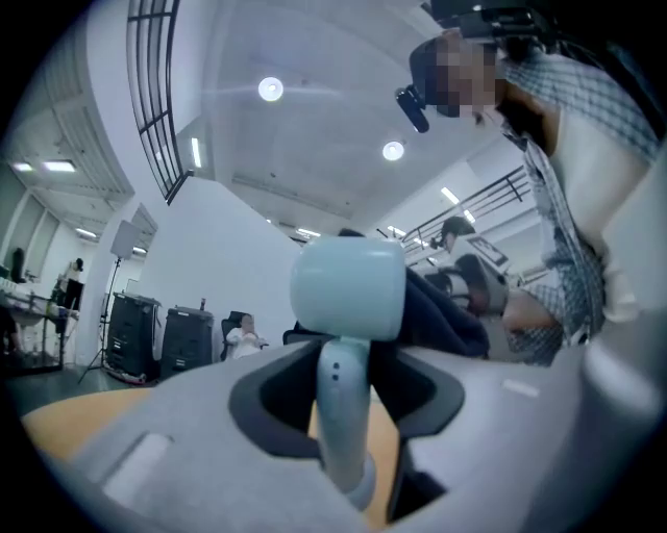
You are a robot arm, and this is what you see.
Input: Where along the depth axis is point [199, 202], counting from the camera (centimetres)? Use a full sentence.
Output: In camera coordinates, point [199, 202] has a depth of 214.9 cm.
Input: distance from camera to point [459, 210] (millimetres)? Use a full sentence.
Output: Point [459, 210] lies at roughly 3065 mm from the camera.
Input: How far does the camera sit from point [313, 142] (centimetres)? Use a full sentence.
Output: Looking through the camera, point [313, 142] is about 358.0 cm away.
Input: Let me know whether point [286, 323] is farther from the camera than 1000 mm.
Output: Yes
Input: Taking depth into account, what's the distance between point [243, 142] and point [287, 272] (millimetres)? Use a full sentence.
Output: Point [243, 142] and point [287, 272] are 4126 mm apart.
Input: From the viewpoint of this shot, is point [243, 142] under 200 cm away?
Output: No
